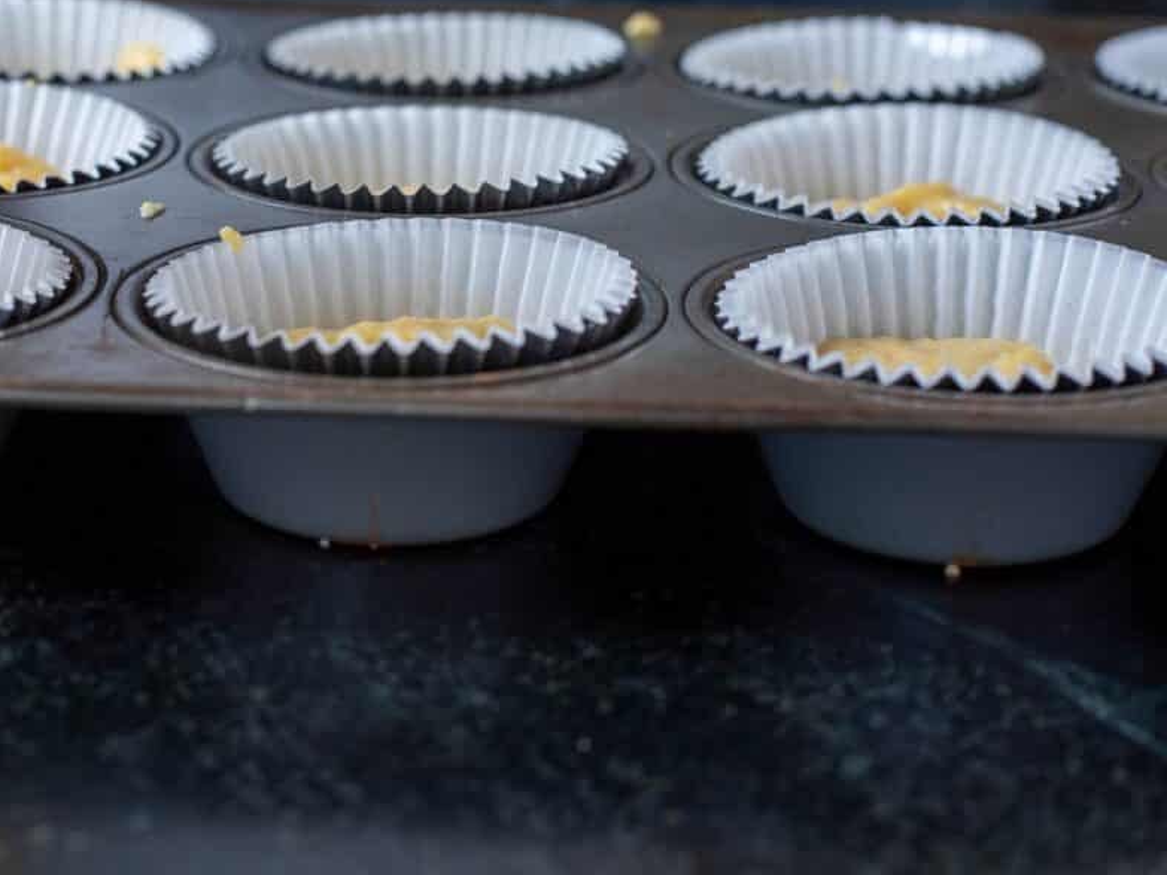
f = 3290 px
estimated 3D distance, the white paper cupcake liner at 392,286 to point 562,604: 8.3 cm
estimated 3D distance, point 856,622 to point 143,598: 8.8 cm
the white paper cupcake liner at 392,286 camera depth: 48.1 cm
point 143,598 z-depth: 41.1 cm
camera-to-point 1050,550 distance: 41.6 cm
camera range to point 562,604: 41.0 cm
camera-to-point 856,622 distance: 40.4 cm
